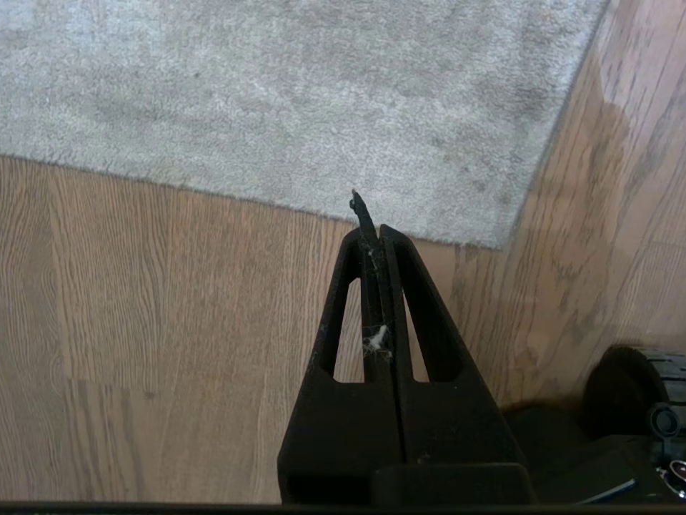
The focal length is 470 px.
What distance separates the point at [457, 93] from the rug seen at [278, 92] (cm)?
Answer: 16.7 cm
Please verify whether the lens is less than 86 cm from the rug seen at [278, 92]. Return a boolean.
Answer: True
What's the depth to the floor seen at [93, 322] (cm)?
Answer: 55.6 cm
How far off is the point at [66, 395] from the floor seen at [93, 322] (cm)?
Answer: 13.7 cm
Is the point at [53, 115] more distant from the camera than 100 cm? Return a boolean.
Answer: False
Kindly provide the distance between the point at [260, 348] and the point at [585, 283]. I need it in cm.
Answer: 38.4 cm
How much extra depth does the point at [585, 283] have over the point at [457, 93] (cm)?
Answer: 9.0 cm
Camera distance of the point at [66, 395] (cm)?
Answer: 61.1 cm
